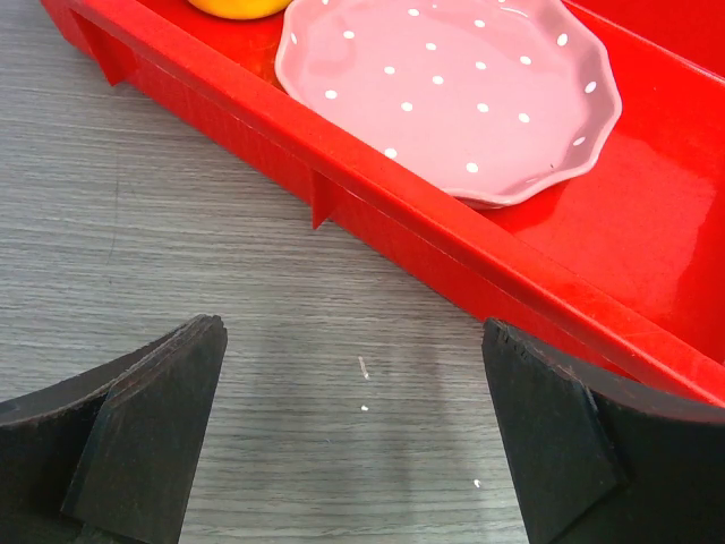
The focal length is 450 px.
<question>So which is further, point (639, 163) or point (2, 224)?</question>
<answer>point (639, 163)</answer>
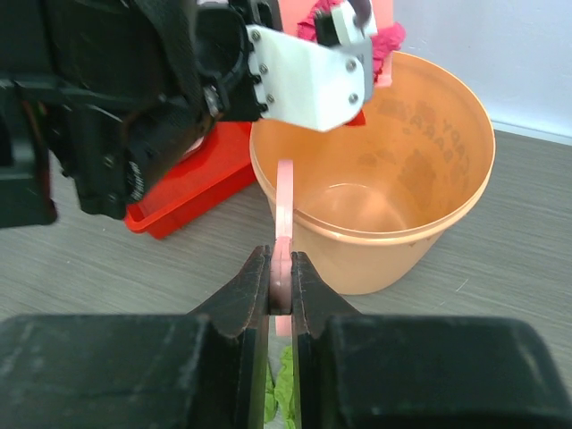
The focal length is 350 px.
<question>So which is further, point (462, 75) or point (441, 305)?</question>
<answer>point (462, 75)</answer>
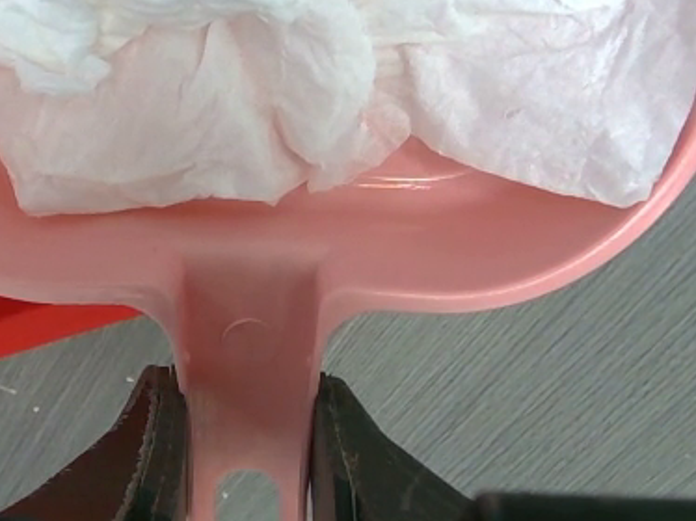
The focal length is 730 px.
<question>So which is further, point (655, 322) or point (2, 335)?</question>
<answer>point (655, 322)</answer>
